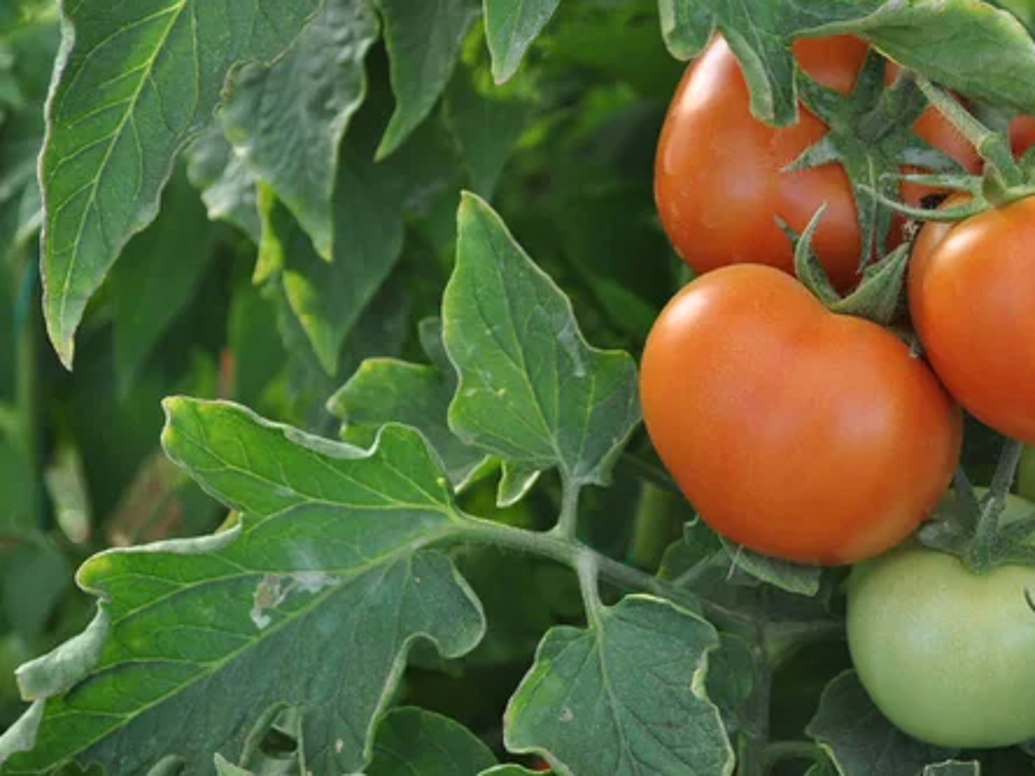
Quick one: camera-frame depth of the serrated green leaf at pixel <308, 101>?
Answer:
69.4 cm.
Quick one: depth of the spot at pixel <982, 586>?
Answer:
58.7 cm.
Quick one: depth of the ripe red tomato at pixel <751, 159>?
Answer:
59.7 cm.
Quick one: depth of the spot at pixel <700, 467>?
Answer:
58.2 cm.
